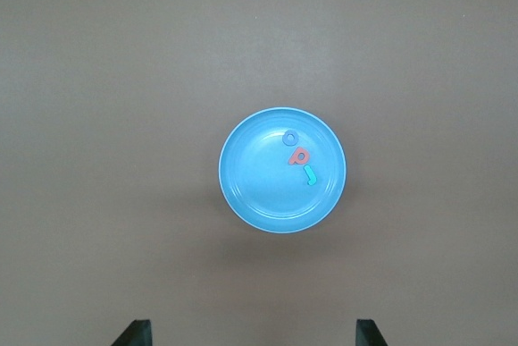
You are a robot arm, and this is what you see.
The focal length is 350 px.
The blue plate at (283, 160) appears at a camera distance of 55cm.
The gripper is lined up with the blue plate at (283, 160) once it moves 2cm right and 8cm up.
